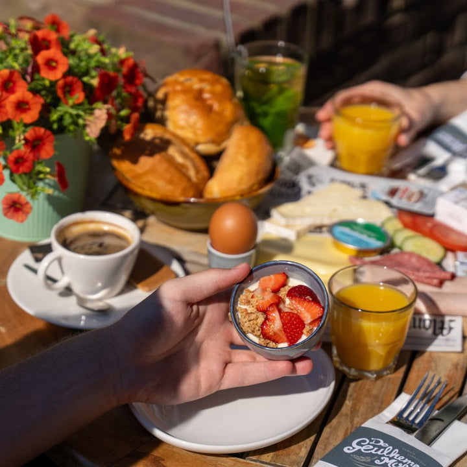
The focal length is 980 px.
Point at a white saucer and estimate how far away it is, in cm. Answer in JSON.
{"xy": [242, 414], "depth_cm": 81.3}
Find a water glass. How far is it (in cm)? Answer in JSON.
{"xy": [271, 85], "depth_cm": 111.9}
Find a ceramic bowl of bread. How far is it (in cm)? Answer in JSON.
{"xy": [194, 153], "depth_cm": 102.7}
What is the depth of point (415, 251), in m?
0.990
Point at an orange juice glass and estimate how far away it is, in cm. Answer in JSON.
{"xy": [370, 319], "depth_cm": 84.0}
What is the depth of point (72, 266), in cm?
88.9
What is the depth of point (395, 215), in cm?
106.3
